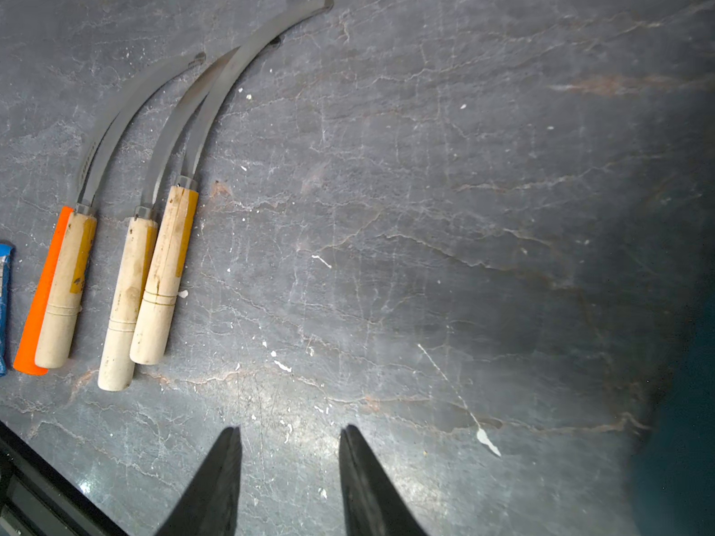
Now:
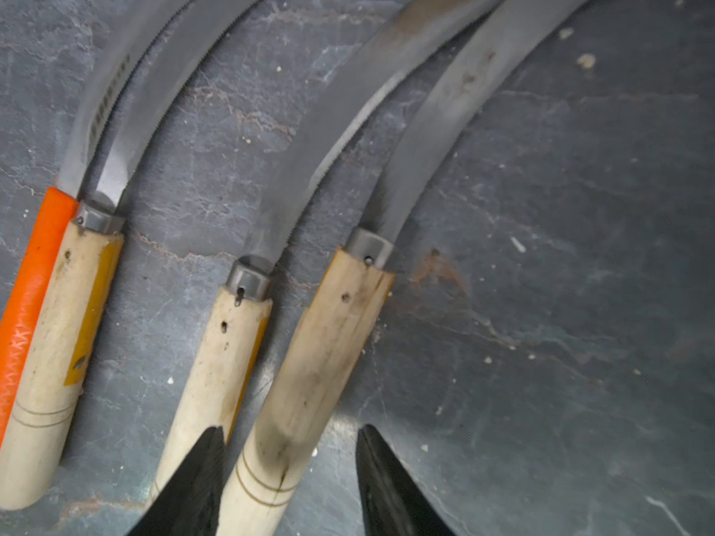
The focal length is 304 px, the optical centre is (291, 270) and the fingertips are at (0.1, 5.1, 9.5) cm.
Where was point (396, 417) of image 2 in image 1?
[216, 260]
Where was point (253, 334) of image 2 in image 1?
[144, 233]
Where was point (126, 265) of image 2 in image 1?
[98, 234]
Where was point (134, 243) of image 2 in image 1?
[102, 222]
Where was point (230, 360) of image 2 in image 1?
[135, 245]
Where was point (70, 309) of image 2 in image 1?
[71, 250]
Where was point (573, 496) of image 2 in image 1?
[287, 267]
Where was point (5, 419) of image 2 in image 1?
[42, 316]
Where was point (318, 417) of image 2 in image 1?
[169, 255]
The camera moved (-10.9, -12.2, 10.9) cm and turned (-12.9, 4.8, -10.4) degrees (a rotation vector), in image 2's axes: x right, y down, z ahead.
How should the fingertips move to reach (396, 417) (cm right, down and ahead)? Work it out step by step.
In image 1: (216, 260)
Lens distortion: small
With the camera's turn undone = (216, 260) rotated by (12.9, -4.8, 10.4) degrees = (195, 172)
Disparity in y = 172 - 417 = -245 px
Pixels from centre = 172 - 270 = -98 px
Depth = (focal length * move down - pixels from centre * move ahead) / disparity = (304 * (-12.2) - (-98) * 10.9) / (-245) = (-3708.8 - (-1068.2)) / (-245) = -2640.6 / (-245) = 10.8 cm
Right of the camera ~ 3.8 cm
Down from the camera ~ 4.9 cm
From the fingertips = (right, down, depth) - fingertips = (3.8, 4.9, 10.8) - (0.1, 5.1, 9.5) = (3.7, -0.2, 1.3) cm
Between the fingers? maybe
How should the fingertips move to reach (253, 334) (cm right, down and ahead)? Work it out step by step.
In image 1: (144, 233)
Lens distortion: small
With the camera's turn undone = (144, 233) rotated by (12.9, -4.8, 10.4) degrees = (117, 125)
Disparity in y = 125 - 334 = -209 px
Pixels from centre = 125 - 270 = -145 px
Depth = (focal length * move down - pixels from centre * move ahead) / disparity = (304 * (-12.2) - (-145) * 10.9) / (-209) = (-3708.8 - (-1580.5)) / (-209) = -2128.3 / (-209) = 10.2 cm
Right of the camera = (x - centre x) * depth / focal length = (253 - 291) * 10.2 / 304 = -1.3 cm
Down from the camera = (y - centre y) * depth / focal length = (334 - 270) * 10.2 / 304 = 2.1 cm
From the fingertips = (right, down, depth) - fingertips = (-1.3, 2.1, 10.2) - (0.1, 5.1, 9.5) = (-1.4, -3.0, 0.7) cm
Between the fingers? no
